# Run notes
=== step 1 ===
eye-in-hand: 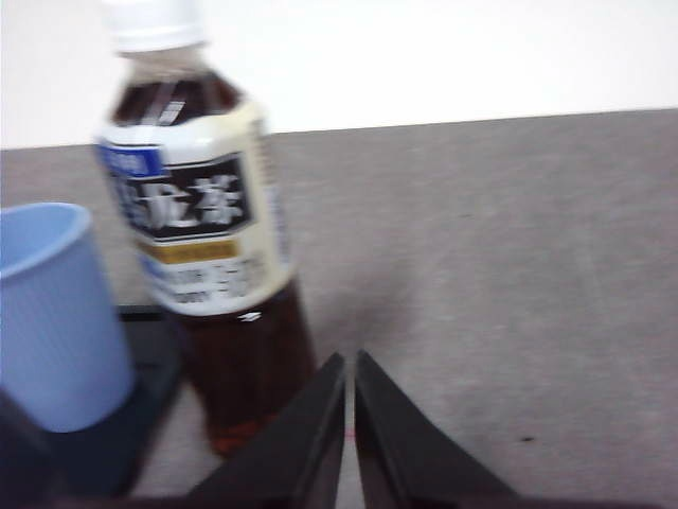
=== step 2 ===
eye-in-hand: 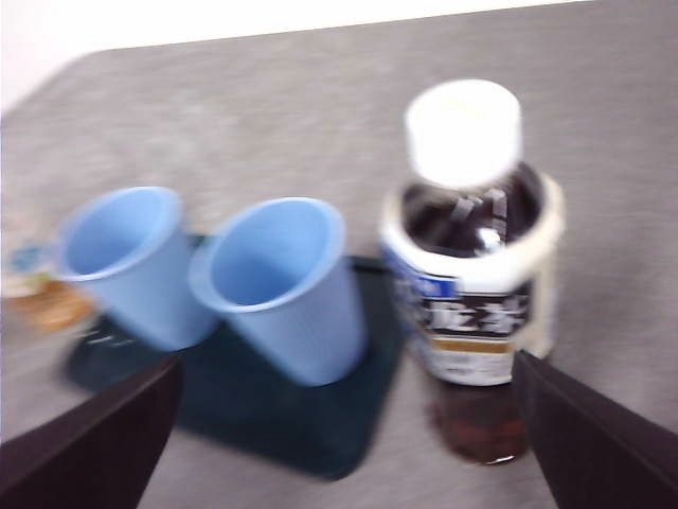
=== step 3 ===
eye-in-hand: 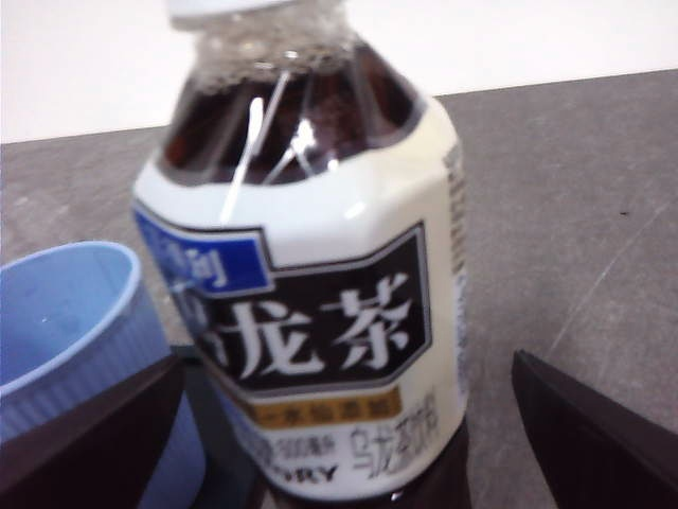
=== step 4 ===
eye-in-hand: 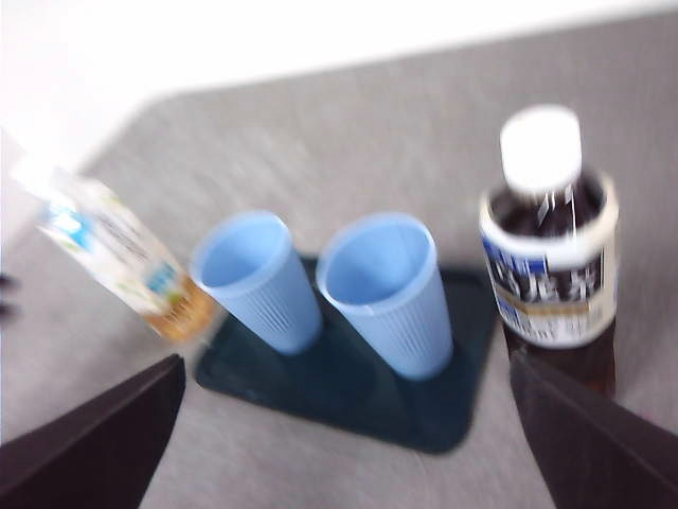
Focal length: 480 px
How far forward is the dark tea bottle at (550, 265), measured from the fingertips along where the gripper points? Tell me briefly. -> That'd be 8.6cm.
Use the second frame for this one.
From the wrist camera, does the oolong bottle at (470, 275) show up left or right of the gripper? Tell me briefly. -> right
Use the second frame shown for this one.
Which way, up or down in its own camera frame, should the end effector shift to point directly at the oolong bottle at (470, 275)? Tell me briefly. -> Camera frame says up.
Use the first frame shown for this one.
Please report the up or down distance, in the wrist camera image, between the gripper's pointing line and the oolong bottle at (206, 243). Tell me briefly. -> I'd say 1.1cm up.
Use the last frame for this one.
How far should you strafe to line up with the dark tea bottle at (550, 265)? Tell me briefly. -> Probably 8.7cm to the right.
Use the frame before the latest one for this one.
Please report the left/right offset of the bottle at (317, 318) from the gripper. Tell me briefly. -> About 0.6cm to the left, I think.
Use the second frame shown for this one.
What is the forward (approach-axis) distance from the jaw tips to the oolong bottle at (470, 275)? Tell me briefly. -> 3.5cm along the approach axis.
